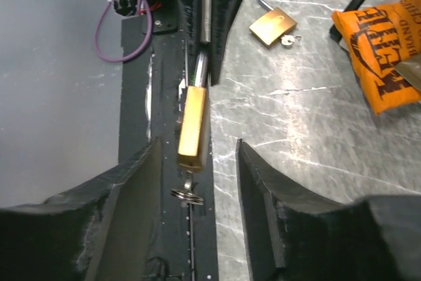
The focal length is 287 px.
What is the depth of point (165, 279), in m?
0.392
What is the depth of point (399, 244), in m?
0.030
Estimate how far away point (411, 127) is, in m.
0.412
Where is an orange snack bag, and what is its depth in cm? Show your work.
Position in the image: (391, 49)
Edges: (383, 4), (407, 104)
Size in pixels = √((407 - 383)² + (104 - 4)²) = 103 px
Real size ≈ 15.1 cm
Distance from the camera = focal length · real size / size in pixels = 287 · 15.1 / 103 = 42.1 cm
